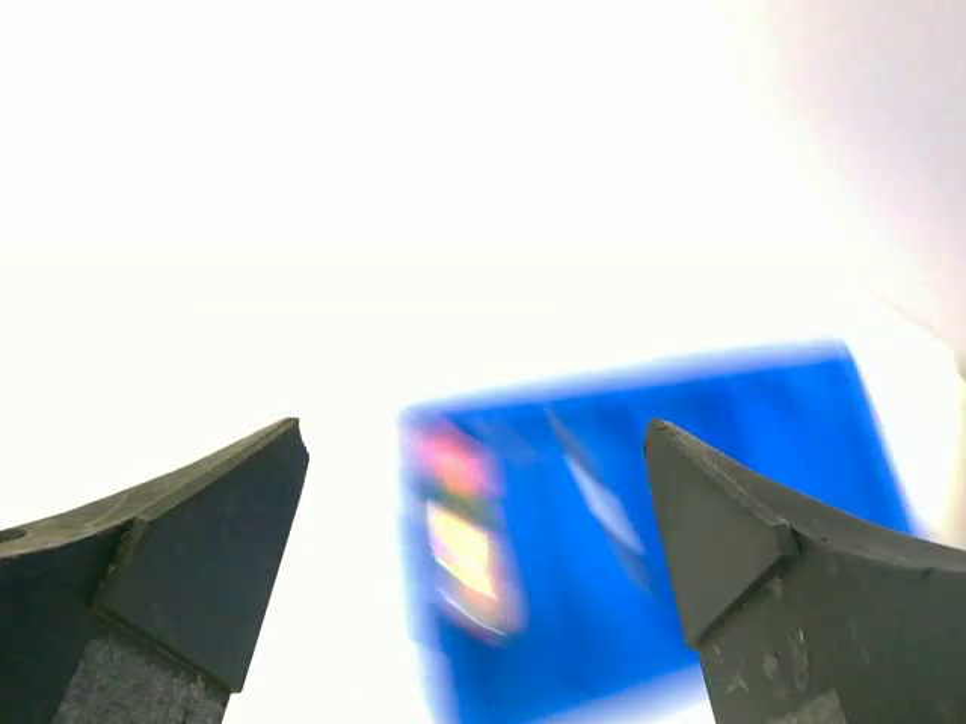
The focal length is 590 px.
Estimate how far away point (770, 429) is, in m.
0.471
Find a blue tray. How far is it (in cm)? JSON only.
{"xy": [790, 414], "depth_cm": 48.0}
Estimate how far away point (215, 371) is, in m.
0.407
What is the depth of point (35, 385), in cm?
38.0
